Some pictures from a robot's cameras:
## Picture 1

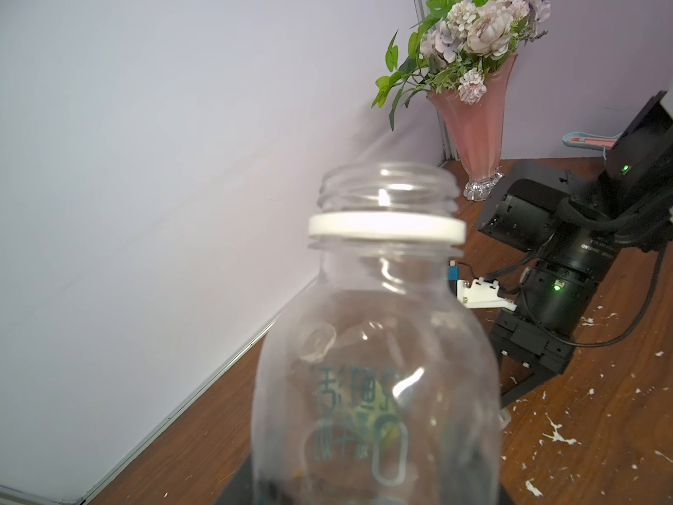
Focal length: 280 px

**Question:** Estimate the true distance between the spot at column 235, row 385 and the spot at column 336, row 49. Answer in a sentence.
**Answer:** The direct distance between the spot at column 235, row 385 and the spot at column 336, row 49 works out to 64.4 centimetres.

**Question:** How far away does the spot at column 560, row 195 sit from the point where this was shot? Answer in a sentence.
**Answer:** The spot at column 560, row 195 appears at a camera distance of 23.6 centimetres.

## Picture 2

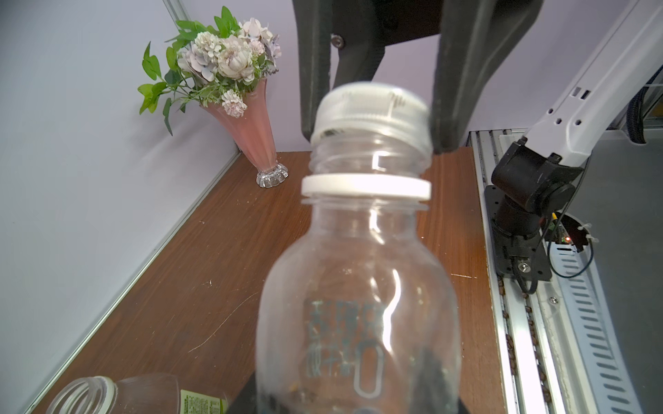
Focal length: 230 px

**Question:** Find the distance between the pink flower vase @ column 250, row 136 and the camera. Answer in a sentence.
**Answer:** The pink flower vase @ column 250, row 136 sits 52.5 centimetres from the camera.

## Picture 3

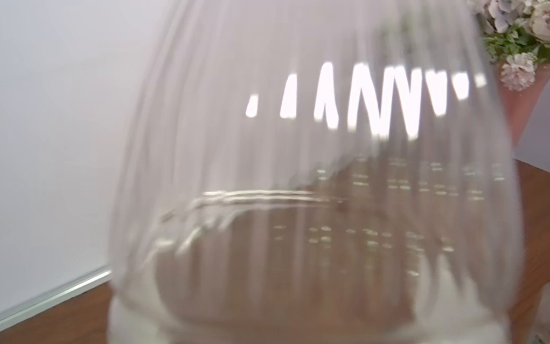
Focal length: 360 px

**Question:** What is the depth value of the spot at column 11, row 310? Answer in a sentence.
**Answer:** The camera depth at the spot at column 11, row 310 is 50.9 centimetres.

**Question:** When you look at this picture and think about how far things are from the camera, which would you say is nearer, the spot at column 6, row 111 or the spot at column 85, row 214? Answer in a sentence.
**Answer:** From the camera's viewpoint, the closer of the spot at column 6, row 111 and the spot at column 85, row 214 is the spot at column 6, row 111.

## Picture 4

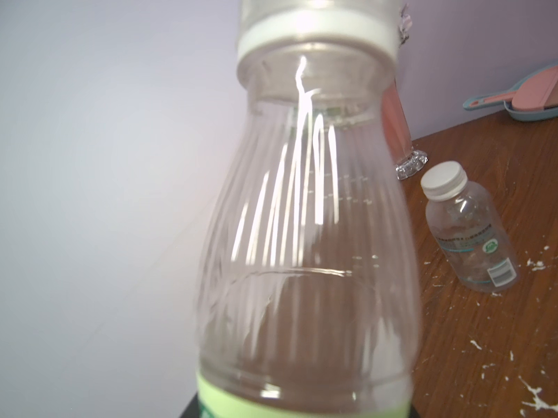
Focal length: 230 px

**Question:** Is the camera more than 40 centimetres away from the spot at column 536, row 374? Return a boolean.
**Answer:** false

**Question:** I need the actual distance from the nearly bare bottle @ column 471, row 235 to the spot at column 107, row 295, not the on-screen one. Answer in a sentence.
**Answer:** Measured point to point, the nearly bare bottle @ column 471, row 235 and the spot at column 107, row 295 are 62.3 centimetres apart.

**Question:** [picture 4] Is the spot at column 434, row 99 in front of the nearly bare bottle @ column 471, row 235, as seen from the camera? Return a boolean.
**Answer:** false

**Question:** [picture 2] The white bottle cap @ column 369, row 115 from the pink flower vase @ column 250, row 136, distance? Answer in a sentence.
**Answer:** The direct distance between the white bottle cap @ column 369, row 115 and the pink flower vase @ column 250, row 136 works out to 52.5 centimetres.

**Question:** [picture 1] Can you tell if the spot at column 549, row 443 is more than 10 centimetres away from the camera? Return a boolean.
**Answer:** true

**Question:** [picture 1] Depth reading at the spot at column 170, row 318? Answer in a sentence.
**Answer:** Looking through the camera, the spot at column 170, row 318 is about 53.8 centimetres away.

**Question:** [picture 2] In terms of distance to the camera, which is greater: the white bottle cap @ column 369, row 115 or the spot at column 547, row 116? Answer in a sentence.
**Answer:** Of the white bottle cap @ column 369, row 115 and the spot at column 547, row 116, the camera is farther from the spot at column 547, row 116.

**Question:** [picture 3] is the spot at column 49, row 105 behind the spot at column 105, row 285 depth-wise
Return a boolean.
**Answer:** false

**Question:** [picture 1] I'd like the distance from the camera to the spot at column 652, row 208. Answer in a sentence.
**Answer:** The camera depth at the spot at column 652, row 208 is 19.3 centimetres.

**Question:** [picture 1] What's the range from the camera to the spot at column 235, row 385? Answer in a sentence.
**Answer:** The camera depth at the spot at column 235, row 385 is 53.1 centimetres.

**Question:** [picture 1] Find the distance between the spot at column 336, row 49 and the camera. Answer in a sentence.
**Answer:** Relative to the camera, the spot at column 336, row 49 sits at a depth of 59.1 centimetres.

